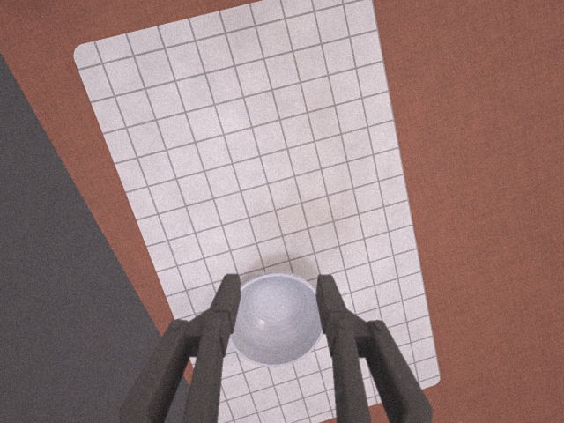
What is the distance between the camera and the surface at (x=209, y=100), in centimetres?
The camera is 24.5 centimetres from the surface at (x=209, y=100).
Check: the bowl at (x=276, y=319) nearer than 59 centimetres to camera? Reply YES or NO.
YES
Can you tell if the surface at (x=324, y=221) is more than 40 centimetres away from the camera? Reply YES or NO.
NO
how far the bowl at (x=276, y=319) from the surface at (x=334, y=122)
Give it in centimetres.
I'd say 26.1 centimetres.
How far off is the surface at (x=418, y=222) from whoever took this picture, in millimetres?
I'd estimate 286 millimetres.
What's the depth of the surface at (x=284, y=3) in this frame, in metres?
I'd say 0.238 metres.
